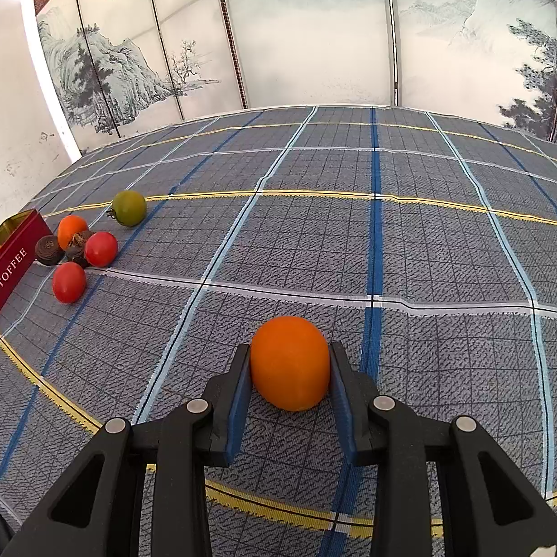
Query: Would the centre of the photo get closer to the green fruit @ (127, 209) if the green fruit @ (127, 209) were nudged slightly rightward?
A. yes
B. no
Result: A.
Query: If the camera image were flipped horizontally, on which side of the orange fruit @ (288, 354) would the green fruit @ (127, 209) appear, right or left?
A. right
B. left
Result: A.
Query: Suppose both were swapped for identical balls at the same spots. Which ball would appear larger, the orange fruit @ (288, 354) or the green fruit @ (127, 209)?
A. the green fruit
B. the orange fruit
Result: B.
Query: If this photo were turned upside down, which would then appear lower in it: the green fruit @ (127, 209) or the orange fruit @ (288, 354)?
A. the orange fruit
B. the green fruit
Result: B.
